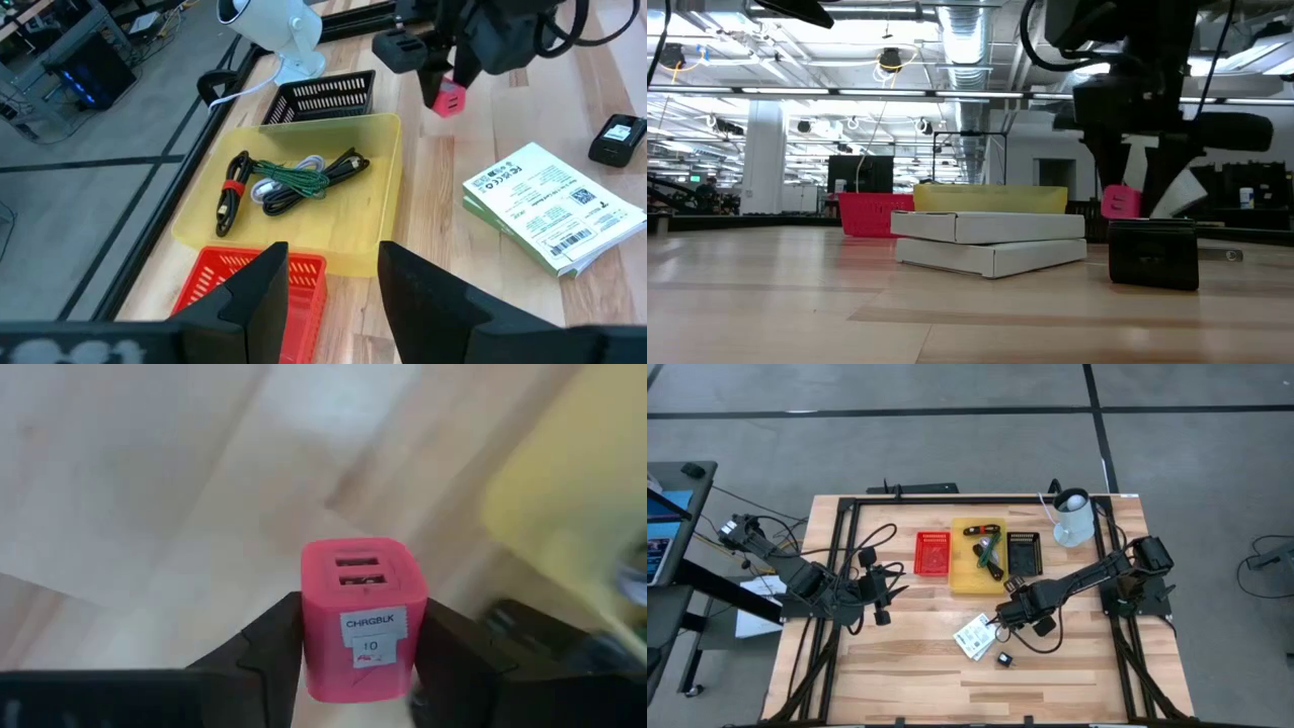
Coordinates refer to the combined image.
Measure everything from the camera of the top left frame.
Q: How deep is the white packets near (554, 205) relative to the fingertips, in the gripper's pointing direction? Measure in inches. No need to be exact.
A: Looks like 7 inches.
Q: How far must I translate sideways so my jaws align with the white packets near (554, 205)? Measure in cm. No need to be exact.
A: 21 centimetres right to line up with the white packets near (554, 205).
